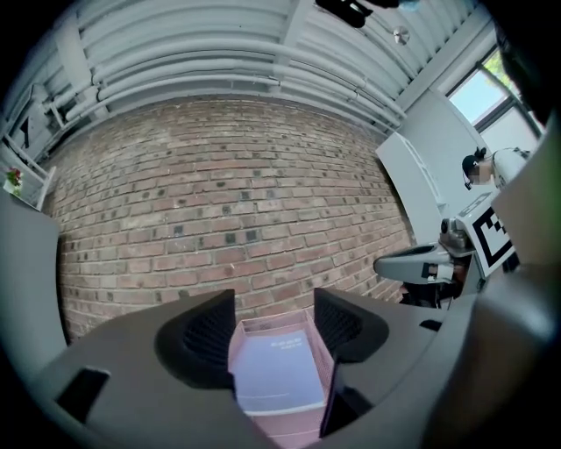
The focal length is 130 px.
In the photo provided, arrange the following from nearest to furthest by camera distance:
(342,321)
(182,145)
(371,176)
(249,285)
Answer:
(342,321)
(249,285)
(182,145)
(371,176)

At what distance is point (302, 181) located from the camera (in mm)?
658

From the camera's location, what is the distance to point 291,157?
27.28 inches

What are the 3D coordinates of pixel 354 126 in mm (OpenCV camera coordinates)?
(836, -1101, 1162)

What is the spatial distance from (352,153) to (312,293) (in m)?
1.050

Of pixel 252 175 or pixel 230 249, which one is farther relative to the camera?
pixel 252 175

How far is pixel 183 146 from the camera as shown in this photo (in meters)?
0.536

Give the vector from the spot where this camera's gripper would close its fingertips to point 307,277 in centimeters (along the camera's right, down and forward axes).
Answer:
(10.4, 15.9, 39.9)

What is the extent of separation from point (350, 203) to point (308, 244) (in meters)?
0.385

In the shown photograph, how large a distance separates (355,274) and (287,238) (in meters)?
0.387

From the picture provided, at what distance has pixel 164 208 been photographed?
0.433 metres

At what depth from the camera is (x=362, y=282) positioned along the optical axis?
57.2cm

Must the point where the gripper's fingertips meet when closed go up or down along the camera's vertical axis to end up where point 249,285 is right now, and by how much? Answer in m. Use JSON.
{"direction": "down", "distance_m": 0.162}

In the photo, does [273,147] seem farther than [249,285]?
Yes

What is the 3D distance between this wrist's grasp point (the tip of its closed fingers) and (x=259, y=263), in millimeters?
387

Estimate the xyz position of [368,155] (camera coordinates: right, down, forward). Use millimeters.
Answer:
(815, -639, 1000)

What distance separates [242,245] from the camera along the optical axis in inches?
18.99

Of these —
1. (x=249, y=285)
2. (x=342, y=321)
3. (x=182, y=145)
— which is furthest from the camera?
(x=182, y=145)

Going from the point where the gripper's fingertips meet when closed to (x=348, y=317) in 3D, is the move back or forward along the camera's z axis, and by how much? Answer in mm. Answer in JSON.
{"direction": "back", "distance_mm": 54}

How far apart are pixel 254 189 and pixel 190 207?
0.276m

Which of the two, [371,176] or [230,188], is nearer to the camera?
[230,188]

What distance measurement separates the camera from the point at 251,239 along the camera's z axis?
1.628ft

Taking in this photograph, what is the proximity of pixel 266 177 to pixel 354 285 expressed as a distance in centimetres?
66.6

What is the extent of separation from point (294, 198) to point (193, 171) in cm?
48.0

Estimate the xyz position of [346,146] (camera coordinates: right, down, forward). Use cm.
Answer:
(54.5, -63.9, 92.1)

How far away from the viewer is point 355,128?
3.765 ft

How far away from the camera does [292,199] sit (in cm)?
60.3
